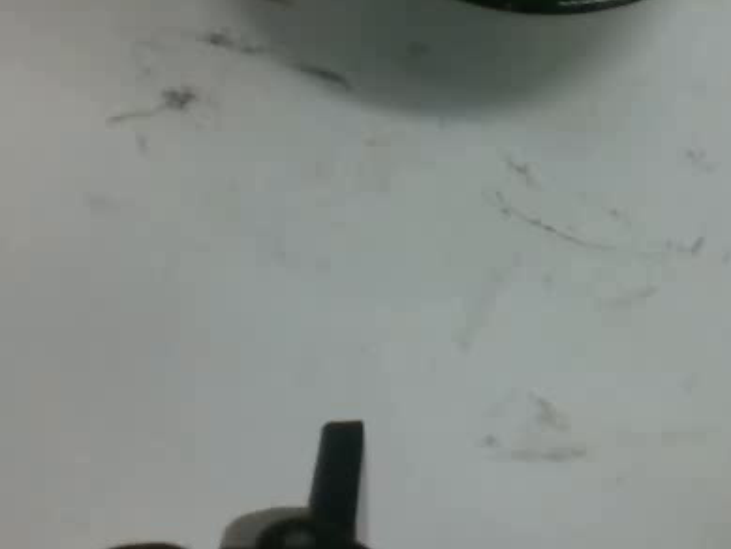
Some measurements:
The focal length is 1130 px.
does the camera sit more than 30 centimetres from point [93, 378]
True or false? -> true
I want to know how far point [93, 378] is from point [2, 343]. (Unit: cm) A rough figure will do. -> 3 centimetres
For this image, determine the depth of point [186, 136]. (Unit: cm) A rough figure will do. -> 37 centimetres
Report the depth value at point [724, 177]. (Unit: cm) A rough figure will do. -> 36 centimetres
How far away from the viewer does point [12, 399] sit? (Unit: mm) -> 373 millimetres
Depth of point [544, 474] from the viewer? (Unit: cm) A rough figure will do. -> 37 centimetres
